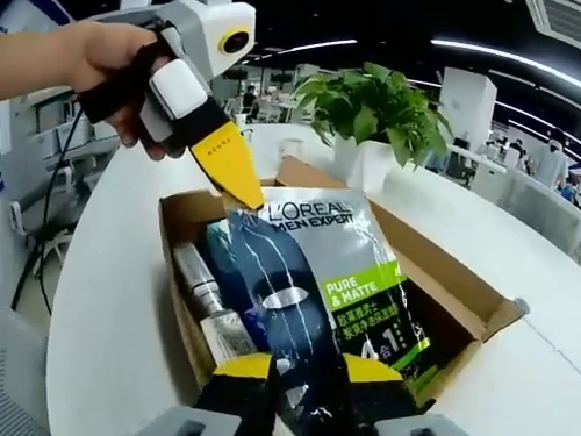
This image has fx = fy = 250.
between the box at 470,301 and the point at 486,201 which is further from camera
point at 486,201
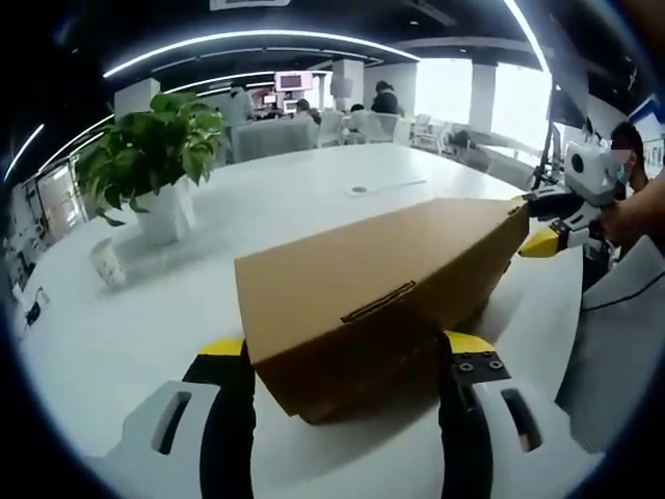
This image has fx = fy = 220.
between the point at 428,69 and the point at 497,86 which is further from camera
point at 428,69
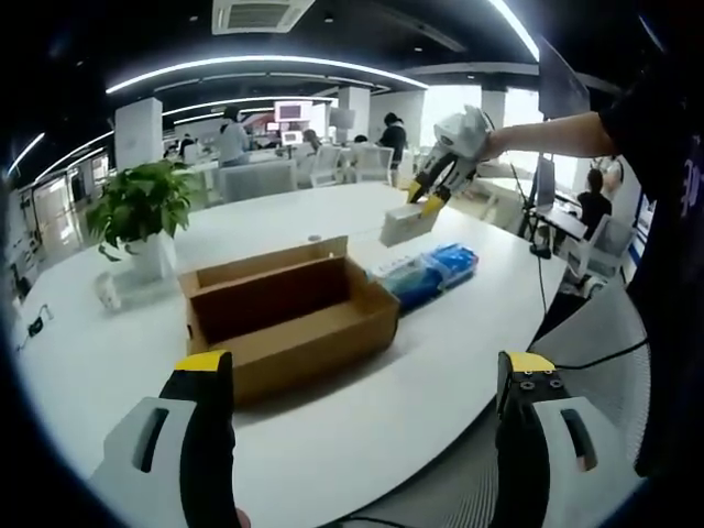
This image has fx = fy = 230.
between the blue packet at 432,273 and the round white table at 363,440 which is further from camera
blue packet
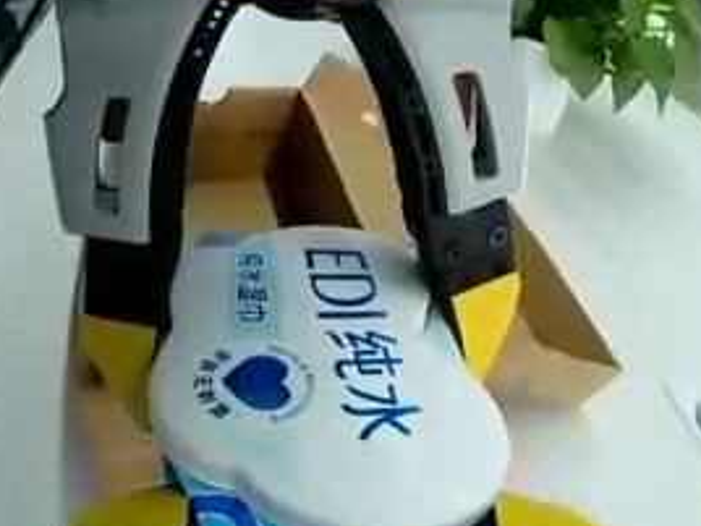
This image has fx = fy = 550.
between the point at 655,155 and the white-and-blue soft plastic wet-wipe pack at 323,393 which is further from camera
point at 655,155
